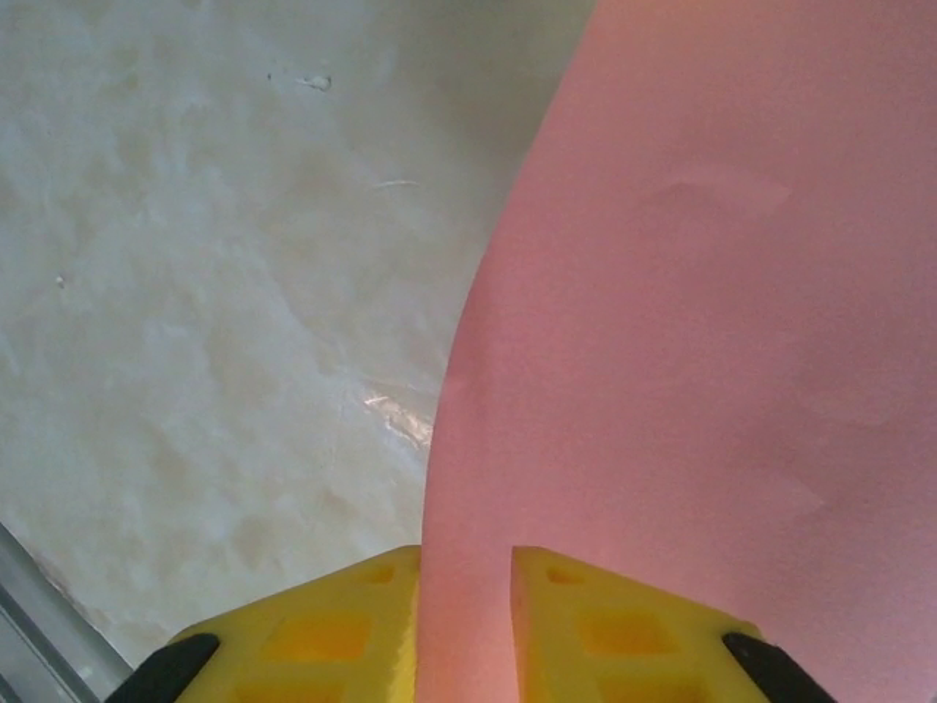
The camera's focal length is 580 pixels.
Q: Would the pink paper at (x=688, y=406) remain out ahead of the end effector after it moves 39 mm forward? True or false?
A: false
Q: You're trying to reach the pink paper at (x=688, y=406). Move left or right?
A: right
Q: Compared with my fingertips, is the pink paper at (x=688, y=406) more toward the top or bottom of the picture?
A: top
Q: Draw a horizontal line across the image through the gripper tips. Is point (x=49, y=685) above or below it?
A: below
